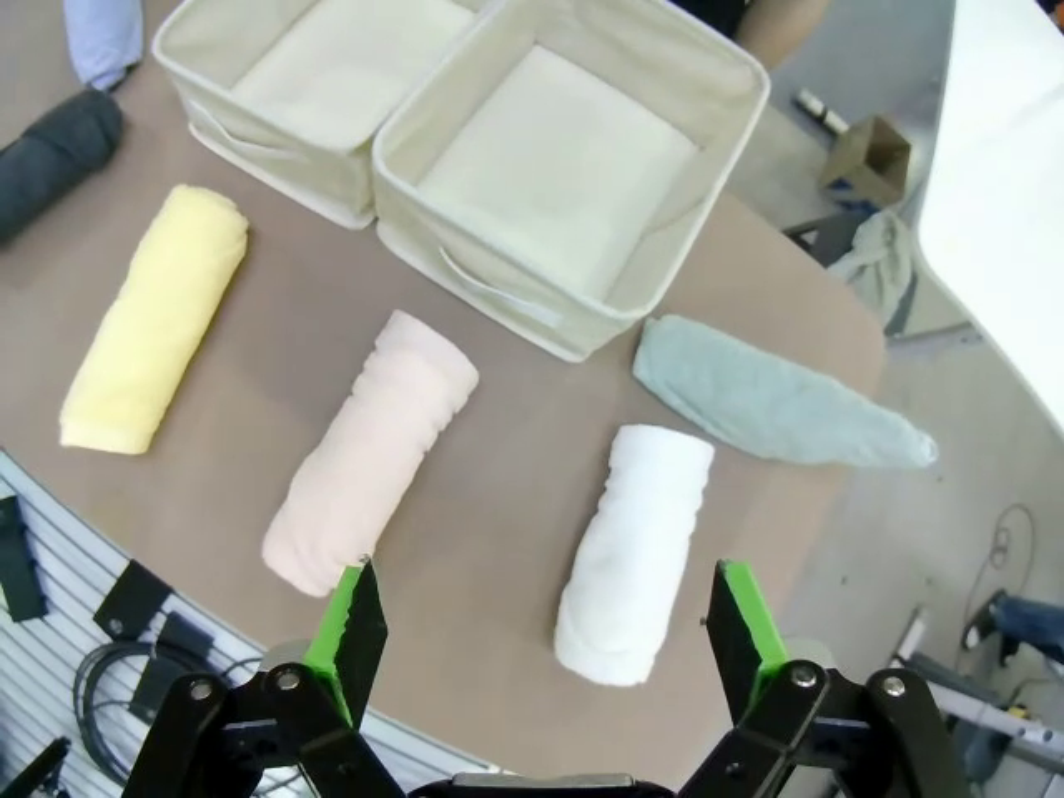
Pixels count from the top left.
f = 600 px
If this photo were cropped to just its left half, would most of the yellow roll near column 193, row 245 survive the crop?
yes
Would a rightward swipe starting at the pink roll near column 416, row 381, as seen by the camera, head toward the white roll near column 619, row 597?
yes
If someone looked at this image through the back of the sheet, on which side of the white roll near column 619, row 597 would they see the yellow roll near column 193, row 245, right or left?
right
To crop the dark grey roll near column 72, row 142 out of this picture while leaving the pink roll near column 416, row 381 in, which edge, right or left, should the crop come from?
left
